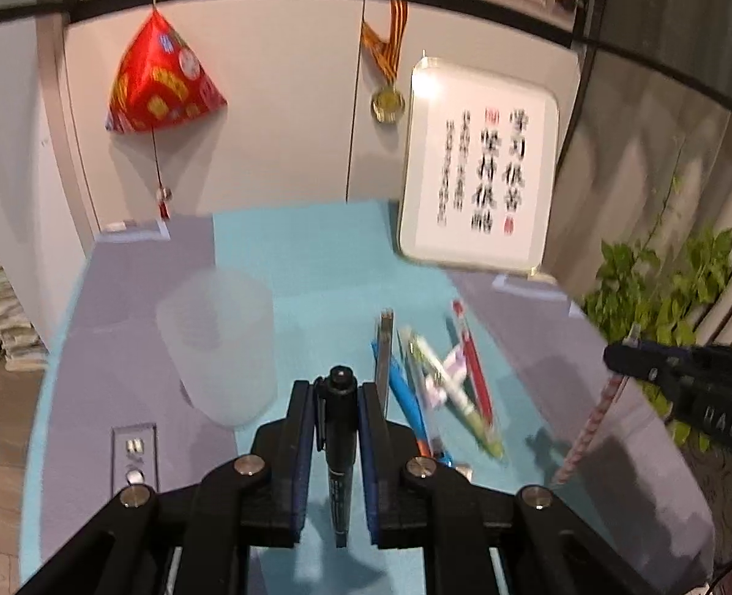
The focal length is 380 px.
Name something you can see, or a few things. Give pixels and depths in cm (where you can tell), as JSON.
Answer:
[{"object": "black marker", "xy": [340, 449], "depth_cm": 12.0}, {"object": "red pyramid ornament", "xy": [160, 76], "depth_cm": 38.3}, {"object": "frosted plastic cup", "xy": [216, 346]}, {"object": "medal", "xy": [387, 101], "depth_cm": 62.0}, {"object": "framed calligraphy board", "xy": [478, 168], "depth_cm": 41.1}]

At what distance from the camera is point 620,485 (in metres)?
0.242

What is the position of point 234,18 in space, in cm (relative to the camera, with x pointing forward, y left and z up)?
(45.2, 20.1, 44.9)

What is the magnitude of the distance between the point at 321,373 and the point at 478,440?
0.141 meters

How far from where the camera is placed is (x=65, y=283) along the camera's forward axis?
59.8 centimetres

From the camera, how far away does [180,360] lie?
0.210 metres

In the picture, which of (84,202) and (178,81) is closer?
(178,81)

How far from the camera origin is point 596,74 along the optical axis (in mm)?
682

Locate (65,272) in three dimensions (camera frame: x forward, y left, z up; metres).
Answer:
(0.583, 0.609, 0.052)

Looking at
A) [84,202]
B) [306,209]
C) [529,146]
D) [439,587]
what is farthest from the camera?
[84,202]

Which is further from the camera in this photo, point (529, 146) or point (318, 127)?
point (318, 127)

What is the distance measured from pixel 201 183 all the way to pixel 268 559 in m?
0.636

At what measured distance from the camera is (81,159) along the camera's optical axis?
0.511 m

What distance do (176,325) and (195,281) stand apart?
0.109ft

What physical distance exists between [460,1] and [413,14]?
0.384ft

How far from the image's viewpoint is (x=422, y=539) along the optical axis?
0.065 meters

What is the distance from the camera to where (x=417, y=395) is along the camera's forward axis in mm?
284

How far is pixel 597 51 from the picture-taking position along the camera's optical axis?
647 mm
